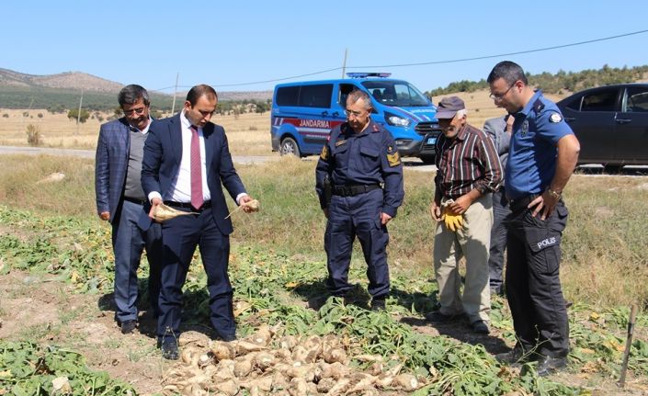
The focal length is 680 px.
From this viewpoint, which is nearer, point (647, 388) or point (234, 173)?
point (647, 388)

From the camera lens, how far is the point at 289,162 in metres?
14.4

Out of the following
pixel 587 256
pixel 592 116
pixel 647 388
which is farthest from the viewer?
pixel 592 116

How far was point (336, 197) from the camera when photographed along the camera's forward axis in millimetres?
5801

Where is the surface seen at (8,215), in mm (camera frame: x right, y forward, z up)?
(-4999, 10734, -277)

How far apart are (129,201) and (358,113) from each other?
80.0 inches

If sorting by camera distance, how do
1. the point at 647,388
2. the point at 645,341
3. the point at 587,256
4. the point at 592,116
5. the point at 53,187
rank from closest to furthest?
the point at 647,388
the point at 645,341
the point at 587,256
the point at 592,116
the point at 53,187

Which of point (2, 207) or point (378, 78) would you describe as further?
point (378, 78)

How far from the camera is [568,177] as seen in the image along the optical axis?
4.16 m

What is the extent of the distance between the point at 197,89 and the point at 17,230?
620 cm

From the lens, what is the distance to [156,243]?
5.43 m

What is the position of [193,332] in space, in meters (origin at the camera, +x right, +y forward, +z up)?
(-1.07, 5.57, -1.10)

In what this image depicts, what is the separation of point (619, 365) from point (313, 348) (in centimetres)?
212

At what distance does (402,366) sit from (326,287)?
7.09 feet

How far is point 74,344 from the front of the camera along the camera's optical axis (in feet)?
17.4

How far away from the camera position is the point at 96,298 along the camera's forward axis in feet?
21.4

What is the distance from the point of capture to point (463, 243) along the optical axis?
17.9ft

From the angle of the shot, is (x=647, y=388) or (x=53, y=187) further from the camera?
(x=53, y=187)

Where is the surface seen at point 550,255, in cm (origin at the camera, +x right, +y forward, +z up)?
(147, 441, -38)

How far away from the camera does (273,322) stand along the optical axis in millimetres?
5582

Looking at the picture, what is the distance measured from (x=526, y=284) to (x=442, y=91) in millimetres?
56073

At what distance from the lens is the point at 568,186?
34.5ft

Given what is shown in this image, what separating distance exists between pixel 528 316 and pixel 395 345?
3.12ft
